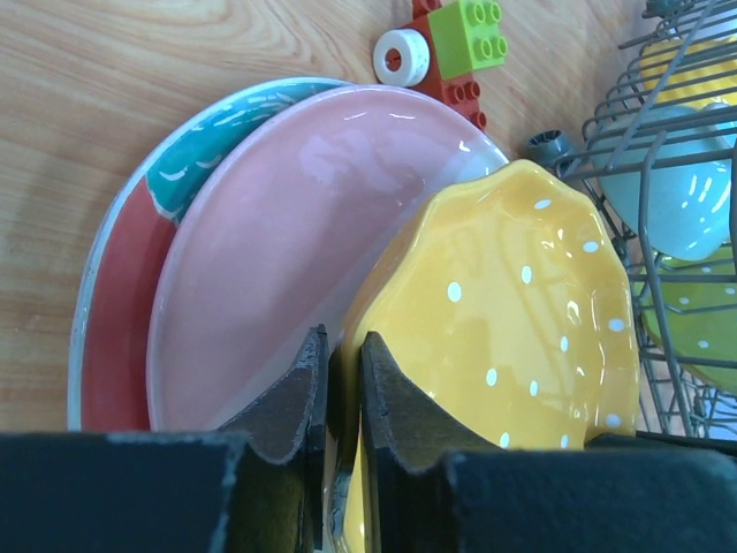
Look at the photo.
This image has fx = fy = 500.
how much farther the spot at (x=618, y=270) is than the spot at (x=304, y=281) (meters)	0.07
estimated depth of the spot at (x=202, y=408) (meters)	0.13
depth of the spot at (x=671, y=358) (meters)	0.30
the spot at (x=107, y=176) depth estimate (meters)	0.16
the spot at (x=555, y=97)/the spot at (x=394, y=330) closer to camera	spot at (x=394, y=330)
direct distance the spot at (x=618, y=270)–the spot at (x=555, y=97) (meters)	0.24
